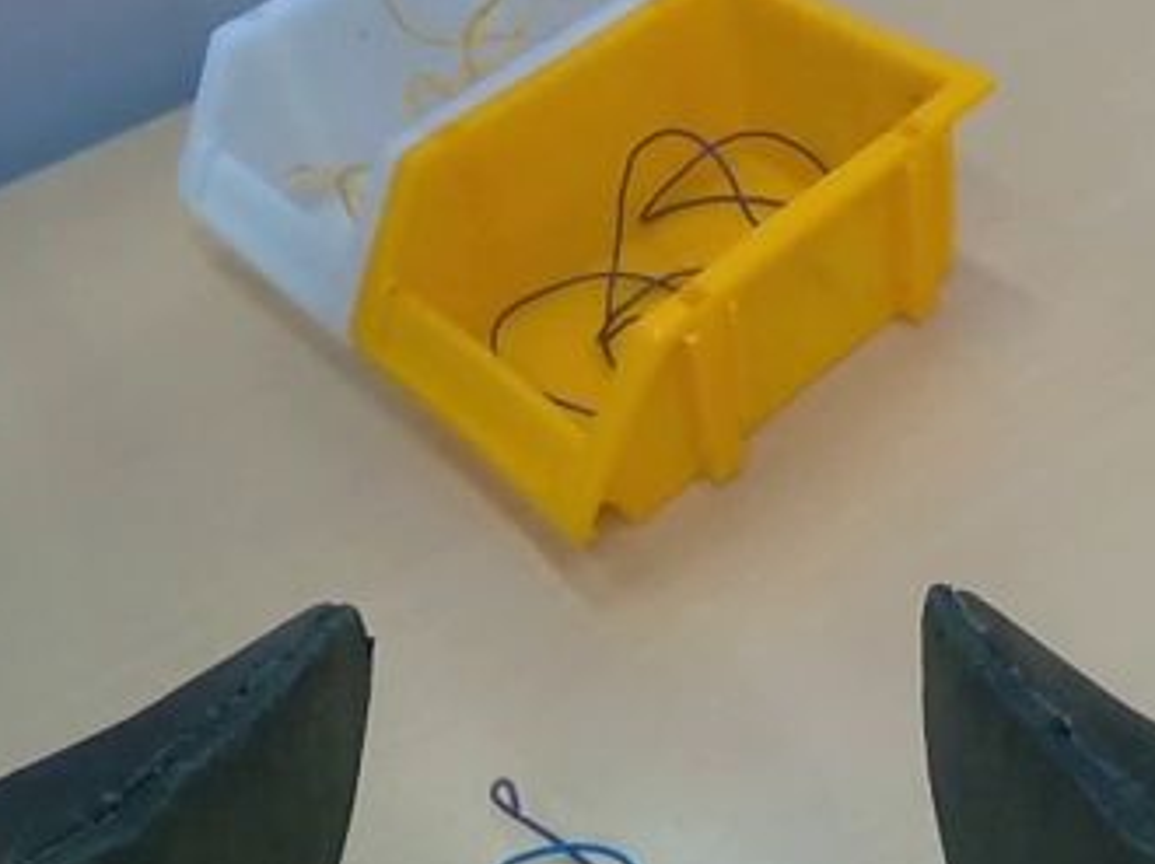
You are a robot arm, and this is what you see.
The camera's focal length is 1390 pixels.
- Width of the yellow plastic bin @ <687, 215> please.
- Approx. 17.9 cm
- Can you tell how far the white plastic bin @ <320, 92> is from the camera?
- Approx. 50.2 cm
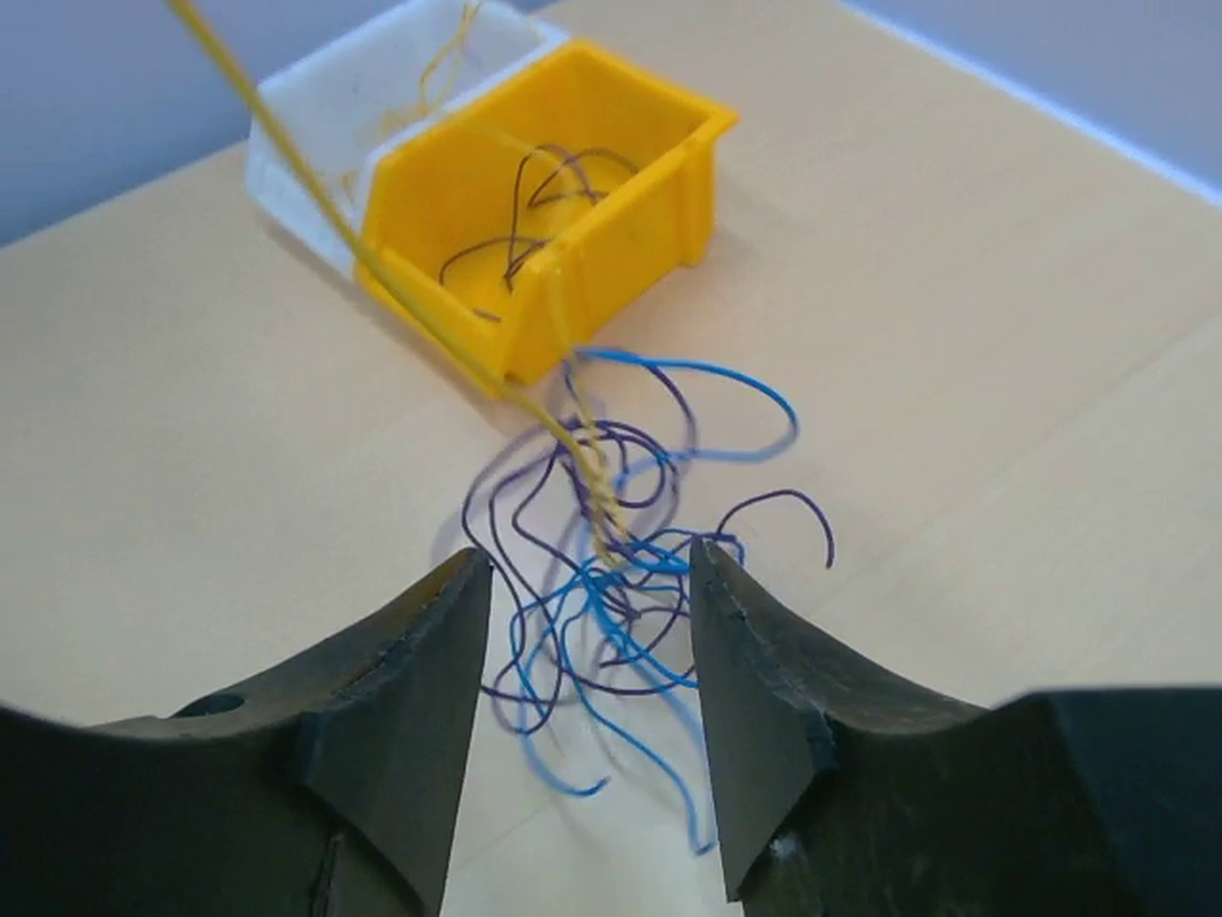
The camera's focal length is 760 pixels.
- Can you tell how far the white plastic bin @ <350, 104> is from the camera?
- Approx. 45.1 cm
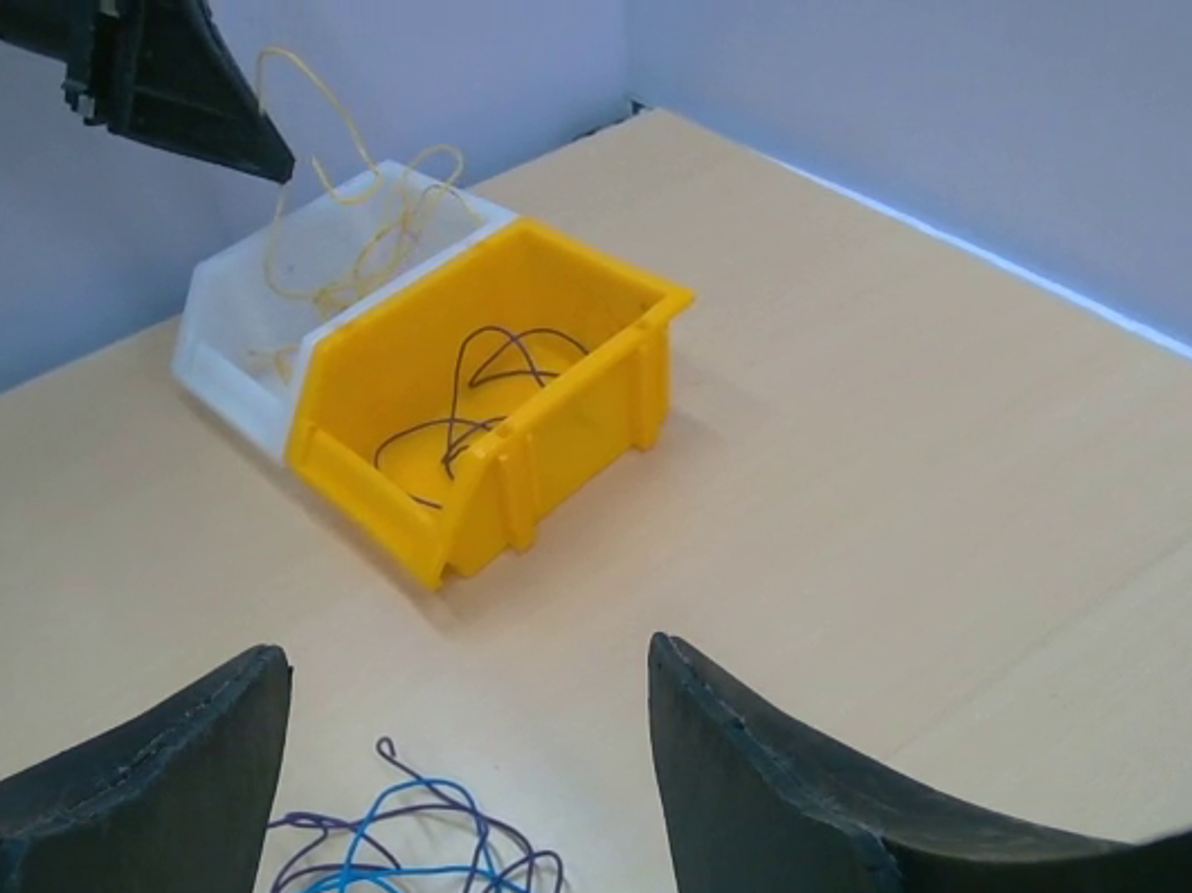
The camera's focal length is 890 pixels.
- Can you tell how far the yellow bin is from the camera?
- Approx. 49.2 cm
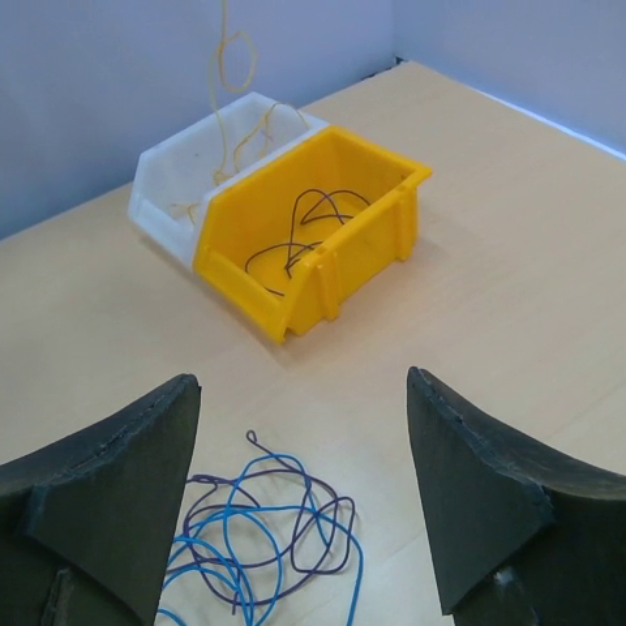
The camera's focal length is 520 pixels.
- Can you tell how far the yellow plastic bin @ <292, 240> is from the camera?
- Approx. 48.5 cm
